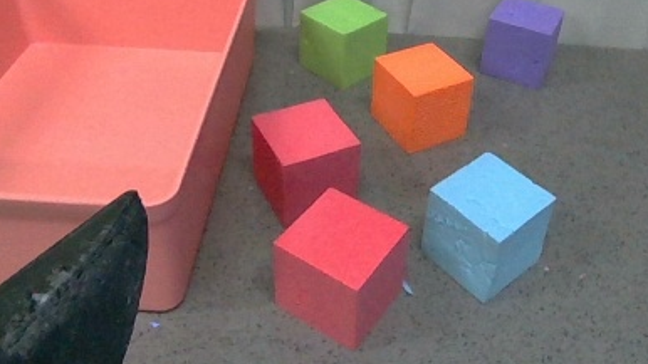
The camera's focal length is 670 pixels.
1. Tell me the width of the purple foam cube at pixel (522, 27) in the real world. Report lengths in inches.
2.6 in.
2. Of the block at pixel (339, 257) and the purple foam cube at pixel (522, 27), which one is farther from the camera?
The purple foam cube.
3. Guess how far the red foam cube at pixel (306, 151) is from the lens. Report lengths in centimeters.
45.6 cm.
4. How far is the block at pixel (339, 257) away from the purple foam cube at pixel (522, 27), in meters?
0.337 m.
